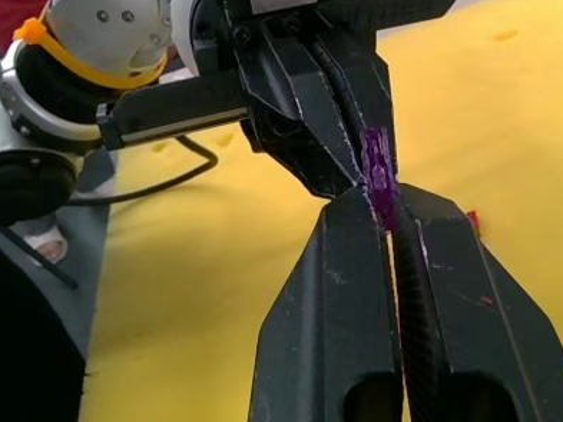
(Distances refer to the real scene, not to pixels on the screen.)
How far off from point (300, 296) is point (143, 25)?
7.70 inches

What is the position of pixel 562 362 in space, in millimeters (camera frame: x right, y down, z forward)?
(31, 17, 62)

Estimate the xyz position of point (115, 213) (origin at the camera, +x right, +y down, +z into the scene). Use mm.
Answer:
(-119, 1, 423)

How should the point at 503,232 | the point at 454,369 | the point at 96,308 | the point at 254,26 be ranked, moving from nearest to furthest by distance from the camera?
the point at 454,369 → the point at 254,26 → the point at 503,232 → the point at 96,308

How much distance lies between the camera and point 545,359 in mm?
62

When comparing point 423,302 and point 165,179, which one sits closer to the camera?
point 423,302

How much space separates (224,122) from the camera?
163 mm

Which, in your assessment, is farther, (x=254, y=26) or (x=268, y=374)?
(x=254, y=26)

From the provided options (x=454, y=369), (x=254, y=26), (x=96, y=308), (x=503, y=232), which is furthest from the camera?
(x=96, y=308)

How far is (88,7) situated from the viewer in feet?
0.775

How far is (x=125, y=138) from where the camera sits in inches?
6.22

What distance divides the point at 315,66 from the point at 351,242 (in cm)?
7.0

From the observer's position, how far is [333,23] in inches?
5.90

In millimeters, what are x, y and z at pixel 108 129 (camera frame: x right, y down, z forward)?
(-47, -22, 156)

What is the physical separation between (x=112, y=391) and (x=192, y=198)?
5.54 inches

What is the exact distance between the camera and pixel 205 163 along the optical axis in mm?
421

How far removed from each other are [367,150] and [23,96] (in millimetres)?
244

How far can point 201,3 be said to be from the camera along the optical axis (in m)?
0.158

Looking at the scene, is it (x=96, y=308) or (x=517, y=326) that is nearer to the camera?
(x=517, y=326)

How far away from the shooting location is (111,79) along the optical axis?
0.886 ft

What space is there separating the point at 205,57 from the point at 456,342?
12.0cm

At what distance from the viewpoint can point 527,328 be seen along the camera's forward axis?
0.064m

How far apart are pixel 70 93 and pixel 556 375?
0.881 ft
